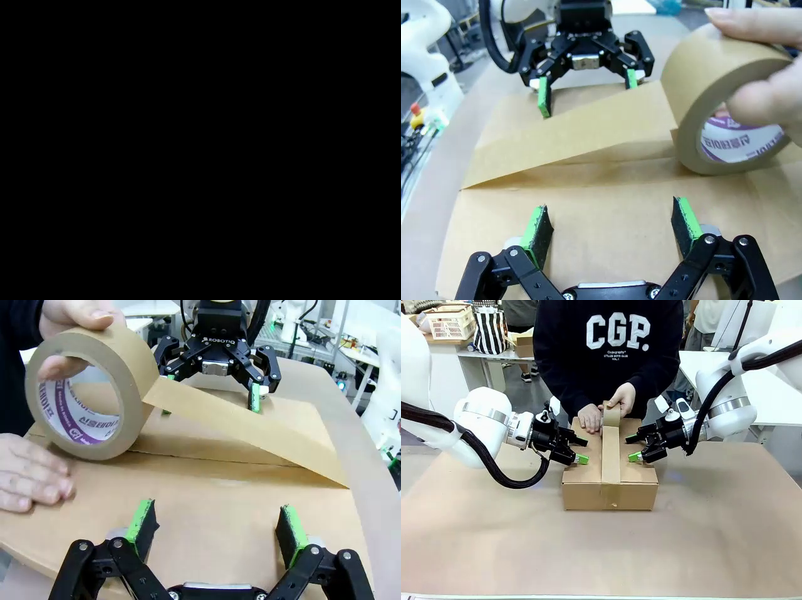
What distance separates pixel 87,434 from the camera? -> 19.1 centimeters
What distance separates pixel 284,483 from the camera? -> 18.3 centimeters
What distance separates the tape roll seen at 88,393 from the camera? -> 26.8 centimeters
